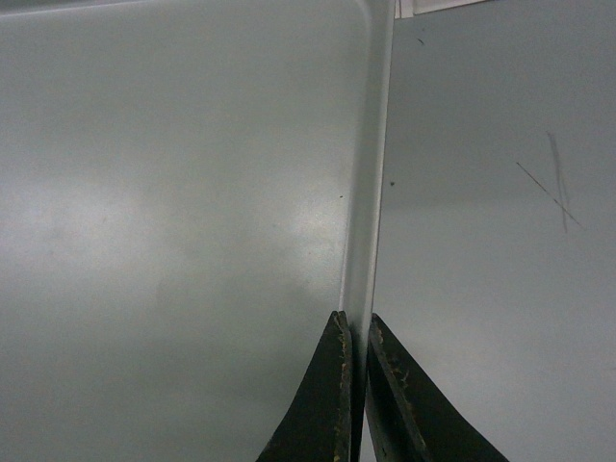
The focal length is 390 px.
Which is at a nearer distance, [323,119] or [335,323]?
[335,323]

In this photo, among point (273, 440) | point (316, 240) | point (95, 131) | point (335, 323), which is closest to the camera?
point (273, 440)

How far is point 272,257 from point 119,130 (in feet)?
0.25

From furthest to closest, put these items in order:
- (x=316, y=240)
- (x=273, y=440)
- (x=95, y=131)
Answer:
(x=95, y=131), (x=316, y=240), (x=273, y=440)

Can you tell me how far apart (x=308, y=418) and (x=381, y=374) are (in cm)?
1.8

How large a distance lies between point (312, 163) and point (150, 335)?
7.1 centimetres

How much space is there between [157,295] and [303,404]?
0.223 feet

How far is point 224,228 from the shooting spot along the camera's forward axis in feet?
0.39

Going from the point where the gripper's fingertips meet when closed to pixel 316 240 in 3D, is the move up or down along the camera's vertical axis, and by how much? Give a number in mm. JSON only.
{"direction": "up", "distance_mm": 22}

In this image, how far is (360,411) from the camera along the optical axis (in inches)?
3.40

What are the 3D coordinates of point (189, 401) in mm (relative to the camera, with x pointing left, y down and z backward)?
(35, 46, -107)

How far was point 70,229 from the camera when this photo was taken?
127mm

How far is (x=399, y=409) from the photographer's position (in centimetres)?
6.7

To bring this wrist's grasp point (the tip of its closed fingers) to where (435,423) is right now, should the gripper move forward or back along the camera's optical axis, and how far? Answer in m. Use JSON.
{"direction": "back", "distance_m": 0.037}

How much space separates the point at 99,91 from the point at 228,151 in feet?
0.20

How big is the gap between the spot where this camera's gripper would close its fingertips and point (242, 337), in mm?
31

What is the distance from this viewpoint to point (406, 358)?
81 mm

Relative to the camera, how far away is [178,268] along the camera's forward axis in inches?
4.62

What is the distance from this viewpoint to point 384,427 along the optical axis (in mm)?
75

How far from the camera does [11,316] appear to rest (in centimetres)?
12.5

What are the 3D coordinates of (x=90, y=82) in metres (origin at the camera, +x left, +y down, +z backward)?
(0.085, -0.059, -0.144)

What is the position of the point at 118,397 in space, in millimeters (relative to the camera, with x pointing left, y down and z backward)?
(57, 47, -111)

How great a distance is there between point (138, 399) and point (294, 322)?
0.166 ft

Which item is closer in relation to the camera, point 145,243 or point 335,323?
point 335,323

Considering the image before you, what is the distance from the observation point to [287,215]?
0.12 metres

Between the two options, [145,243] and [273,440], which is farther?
[145,243]

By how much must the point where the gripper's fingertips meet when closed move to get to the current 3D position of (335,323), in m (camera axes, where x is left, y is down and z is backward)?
(0.004, -0.003, 0.011)
